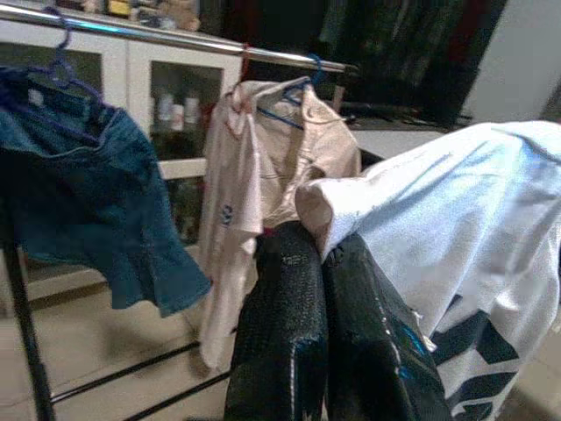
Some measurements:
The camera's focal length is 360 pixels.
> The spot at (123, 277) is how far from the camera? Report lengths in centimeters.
About 66.2 cm
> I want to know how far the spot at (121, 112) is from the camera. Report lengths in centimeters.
About 51.1 cm
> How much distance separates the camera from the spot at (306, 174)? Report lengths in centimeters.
About 81.8 cm
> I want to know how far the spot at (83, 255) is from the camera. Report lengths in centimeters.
About 68.4 cm
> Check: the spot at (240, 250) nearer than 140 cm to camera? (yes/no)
Yes
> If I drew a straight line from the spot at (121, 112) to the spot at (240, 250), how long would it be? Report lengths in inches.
About 13.5 in
